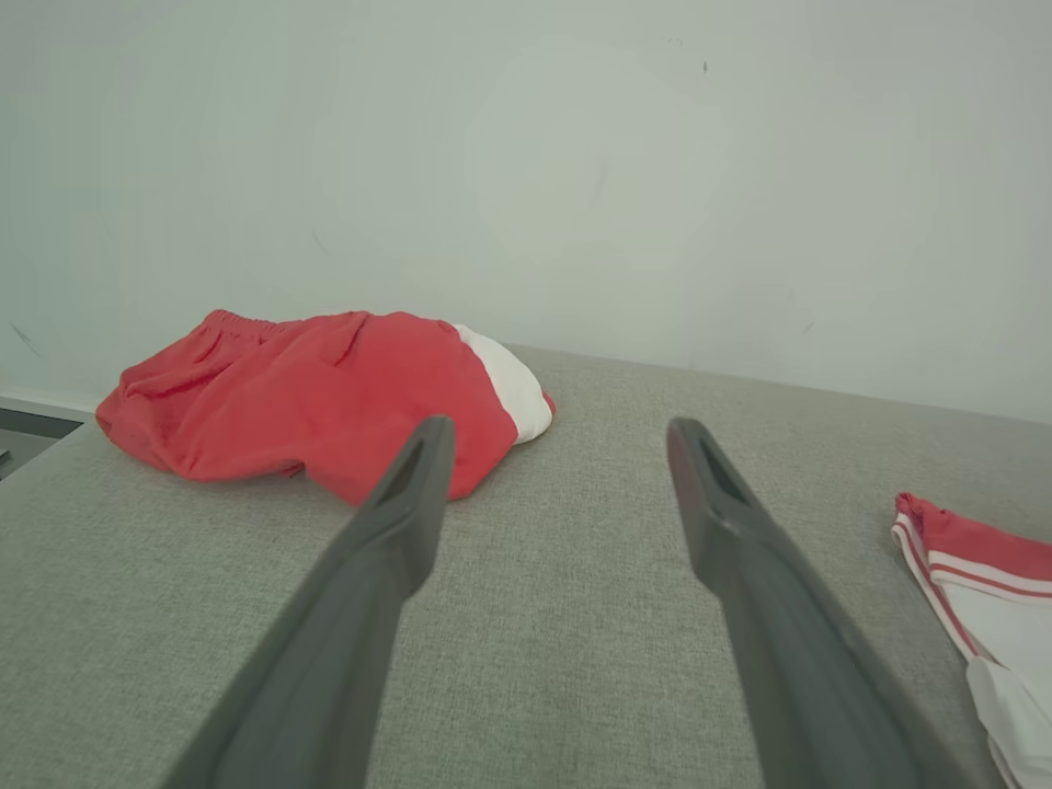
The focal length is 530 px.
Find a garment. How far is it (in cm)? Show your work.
Location: (264, 398)
Opposite edges: (99, 407), (552, 407)
Size in the image = 552 - 99 = 453 px
True size ≈ 26.9 cm
Depth = focal length * true size / size in the image = 530 * 26.9 / 453 = 31.5 cm
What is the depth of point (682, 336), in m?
0.635
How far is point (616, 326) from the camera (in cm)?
63.5
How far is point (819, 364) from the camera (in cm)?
63.5
